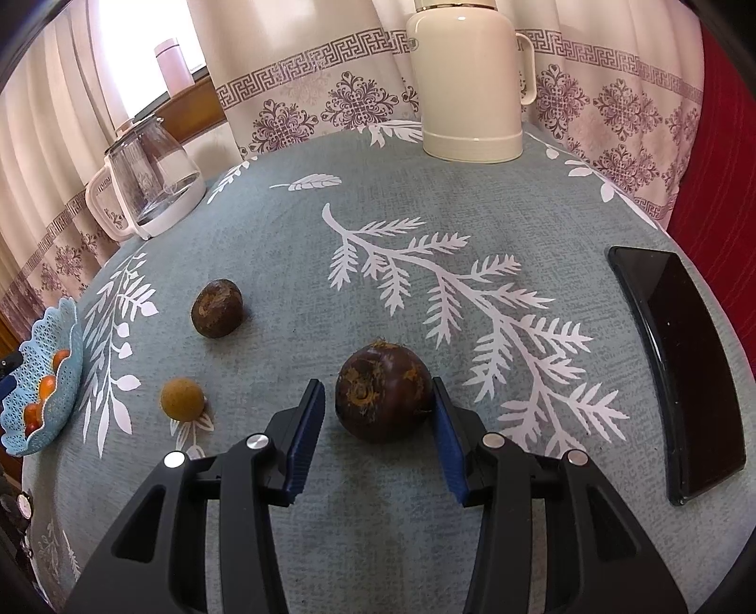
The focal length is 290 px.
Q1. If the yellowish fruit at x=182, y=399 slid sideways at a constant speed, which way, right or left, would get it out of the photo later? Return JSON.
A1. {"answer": "right"}

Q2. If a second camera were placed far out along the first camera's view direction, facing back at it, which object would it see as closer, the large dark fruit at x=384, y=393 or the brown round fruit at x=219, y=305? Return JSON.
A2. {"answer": "the brown round fruit"}

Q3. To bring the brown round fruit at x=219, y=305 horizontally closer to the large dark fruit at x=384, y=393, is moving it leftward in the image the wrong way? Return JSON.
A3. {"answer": "yes"}

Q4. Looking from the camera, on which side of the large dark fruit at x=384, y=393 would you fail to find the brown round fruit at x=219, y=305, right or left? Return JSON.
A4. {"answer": "right"}

